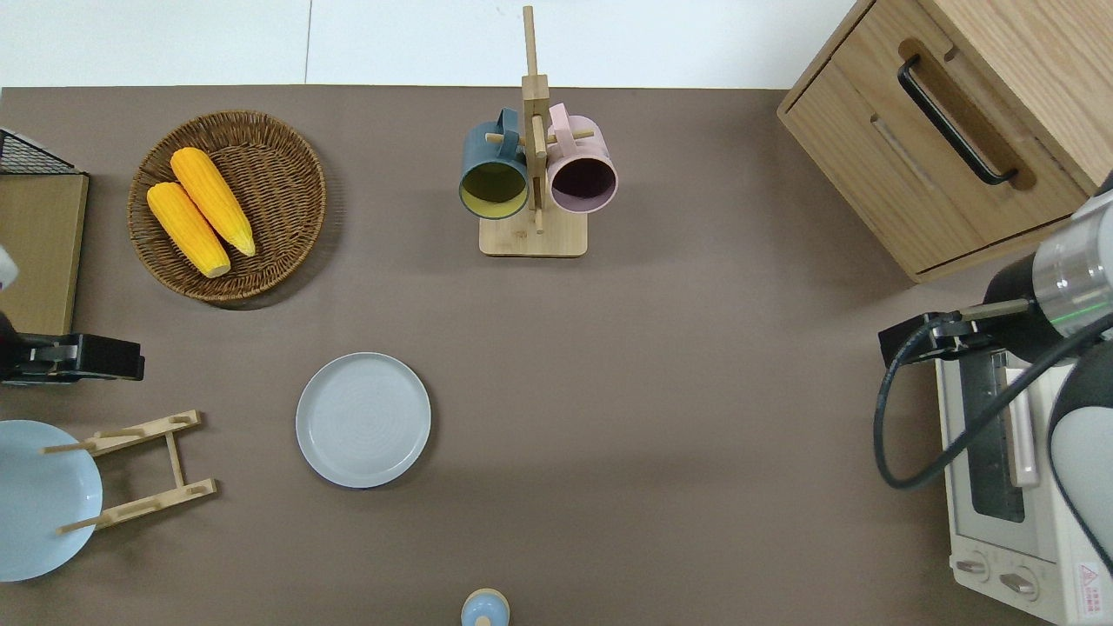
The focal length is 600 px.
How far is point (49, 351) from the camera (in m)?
0.419
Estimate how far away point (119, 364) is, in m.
0.463
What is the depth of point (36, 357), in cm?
41.9
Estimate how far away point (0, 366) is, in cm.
39.6
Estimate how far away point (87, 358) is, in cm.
42.6
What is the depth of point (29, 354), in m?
0.417
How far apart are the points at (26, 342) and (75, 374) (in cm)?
4.5
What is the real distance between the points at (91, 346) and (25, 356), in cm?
3.6
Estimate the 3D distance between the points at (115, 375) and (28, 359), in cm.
6.3
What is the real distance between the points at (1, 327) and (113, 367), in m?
0.070
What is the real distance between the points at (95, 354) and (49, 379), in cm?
4.2
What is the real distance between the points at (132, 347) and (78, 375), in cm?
3.9
